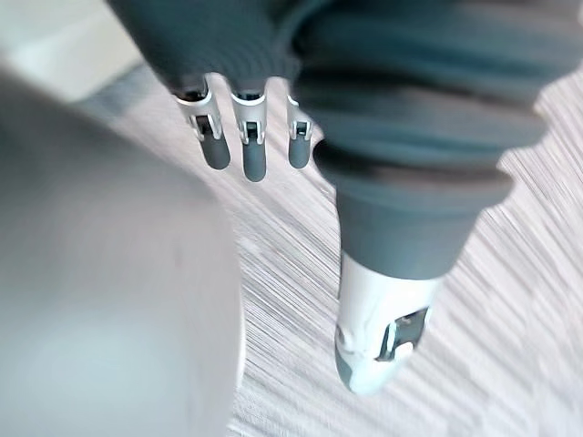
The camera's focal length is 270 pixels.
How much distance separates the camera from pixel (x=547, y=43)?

Pixel (x=547, y=43) sits about 6.6 centimetres away.

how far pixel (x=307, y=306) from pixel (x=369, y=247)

I'd say 57.1 centimetres.

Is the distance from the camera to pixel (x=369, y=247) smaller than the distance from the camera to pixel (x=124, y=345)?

Yes.

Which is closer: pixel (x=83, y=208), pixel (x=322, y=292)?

Should be pixel (x=83, y=208).

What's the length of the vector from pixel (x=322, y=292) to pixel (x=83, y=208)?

It's about 55.2 centimetres.

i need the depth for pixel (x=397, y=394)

68.7 centimetres.

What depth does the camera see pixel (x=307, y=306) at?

The camera is 61.0 centimetres from pixel (x=307, y=306).

